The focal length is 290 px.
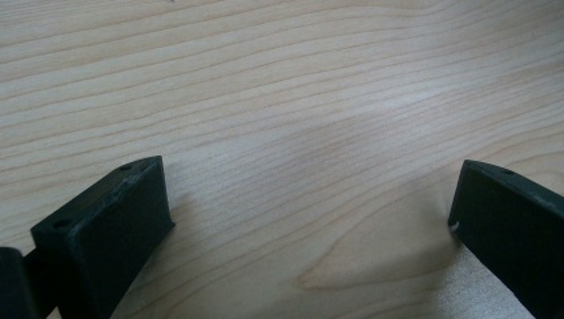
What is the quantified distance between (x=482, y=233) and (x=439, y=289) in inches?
1.09

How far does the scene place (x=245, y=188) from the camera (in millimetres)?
106

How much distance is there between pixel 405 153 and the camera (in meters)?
0.112

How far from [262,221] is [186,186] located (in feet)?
0.102

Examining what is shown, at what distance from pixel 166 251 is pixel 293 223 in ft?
0.143

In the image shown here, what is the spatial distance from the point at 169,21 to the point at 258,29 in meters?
0.044

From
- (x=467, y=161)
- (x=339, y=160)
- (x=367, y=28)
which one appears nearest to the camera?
(x=467, y=161)

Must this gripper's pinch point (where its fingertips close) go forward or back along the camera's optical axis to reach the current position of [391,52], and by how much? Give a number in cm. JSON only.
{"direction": "forward", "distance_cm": 1.9}

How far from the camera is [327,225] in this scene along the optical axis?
0.101 metres

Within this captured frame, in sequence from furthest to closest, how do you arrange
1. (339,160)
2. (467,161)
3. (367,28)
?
(367,28)
(339,160)
(467,161)

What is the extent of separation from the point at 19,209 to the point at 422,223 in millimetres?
144

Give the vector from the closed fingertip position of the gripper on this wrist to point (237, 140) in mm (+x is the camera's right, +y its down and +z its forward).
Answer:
(-27, -15, 1)

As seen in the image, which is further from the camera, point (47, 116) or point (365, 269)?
point (47, 116)

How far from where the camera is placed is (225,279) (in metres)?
0.093

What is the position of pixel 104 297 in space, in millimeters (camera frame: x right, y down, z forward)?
(-38, 29, 61)

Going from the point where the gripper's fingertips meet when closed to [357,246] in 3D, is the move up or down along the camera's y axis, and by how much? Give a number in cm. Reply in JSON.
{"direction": "down", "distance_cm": 2.2}

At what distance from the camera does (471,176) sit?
7.8 cm

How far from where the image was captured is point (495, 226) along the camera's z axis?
0.236 ft

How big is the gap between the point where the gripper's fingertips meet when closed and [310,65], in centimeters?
5.2

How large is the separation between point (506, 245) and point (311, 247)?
5.3cm

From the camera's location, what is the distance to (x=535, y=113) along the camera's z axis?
0.391 feet

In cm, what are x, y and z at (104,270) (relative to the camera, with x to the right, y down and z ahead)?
(-3.8, 2.3, 6.0)

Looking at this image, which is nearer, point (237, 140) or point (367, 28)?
point (237, 140)

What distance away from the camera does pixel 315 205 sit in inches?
4.07

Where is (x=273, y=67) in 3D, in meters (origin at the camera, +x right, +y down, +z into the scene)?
(-0.004, -0.042, 0.129)

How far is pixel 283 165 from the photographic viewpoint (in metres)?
0.110
